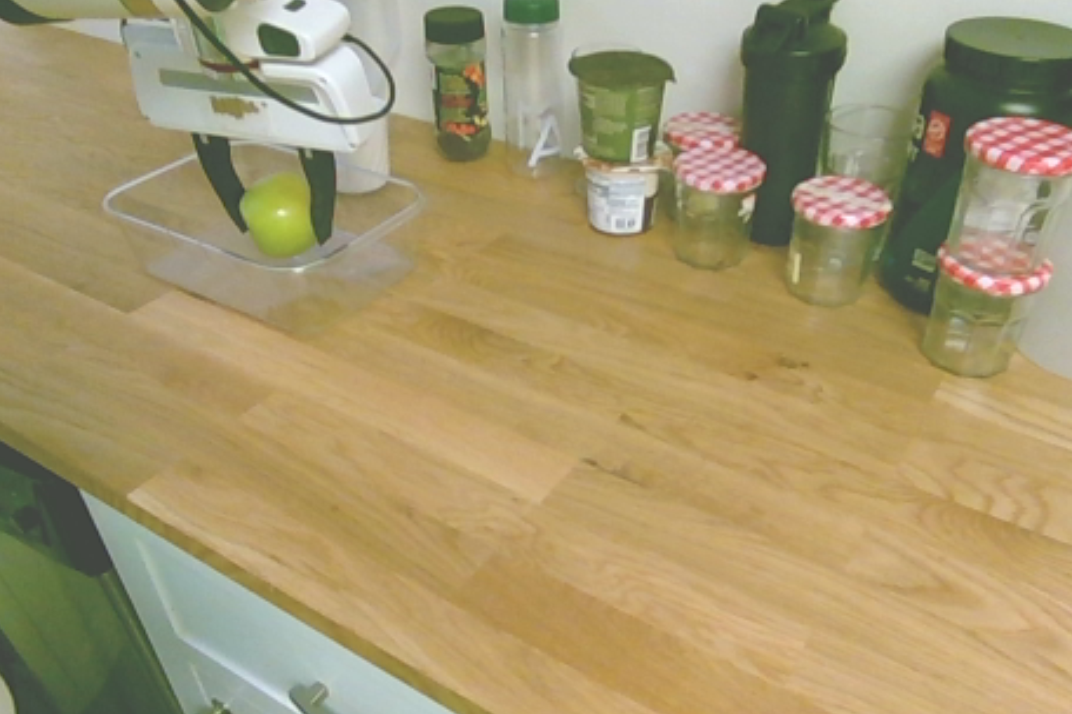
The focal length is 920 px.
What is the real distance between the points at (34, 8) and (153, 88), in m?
0.167
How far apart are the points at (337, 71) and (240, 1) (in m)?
0.079
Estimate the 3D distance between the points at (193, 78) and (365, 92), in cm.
13.8
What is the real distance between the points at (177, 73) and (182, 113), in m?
0.033
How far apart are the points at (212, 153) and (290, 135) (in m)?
0.090
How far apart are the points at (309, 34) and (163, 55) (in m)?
0.142
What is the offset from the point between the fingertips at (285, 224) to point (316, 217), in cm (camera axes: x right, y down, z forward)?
3.5, 0.0, -3.0
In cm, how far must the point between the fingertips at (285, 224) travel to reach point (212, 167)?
7.5
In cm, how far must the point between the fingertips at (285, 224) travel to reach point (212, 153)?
8.3
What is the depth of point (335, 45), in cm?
69.6
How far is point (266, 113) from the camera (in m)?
0.729
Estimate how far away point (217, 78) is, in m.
0.722
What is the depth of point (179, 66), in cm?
72.5
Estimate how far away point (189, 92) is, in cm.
73.6
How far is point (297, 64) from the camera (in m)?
0.681
